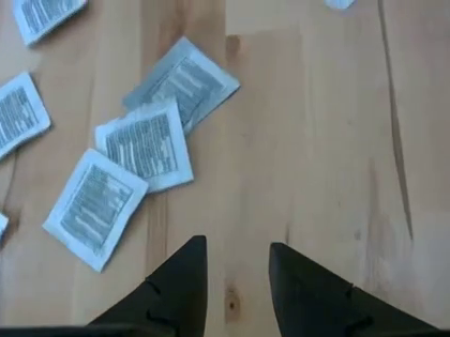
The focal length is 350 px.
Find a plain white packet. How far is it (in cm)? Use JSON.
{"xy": [104, 192], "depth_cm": 20.0}
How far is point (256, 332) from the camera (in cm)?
16.4
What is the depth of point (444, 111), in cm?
16.6
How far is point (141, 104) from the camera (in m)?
0.206
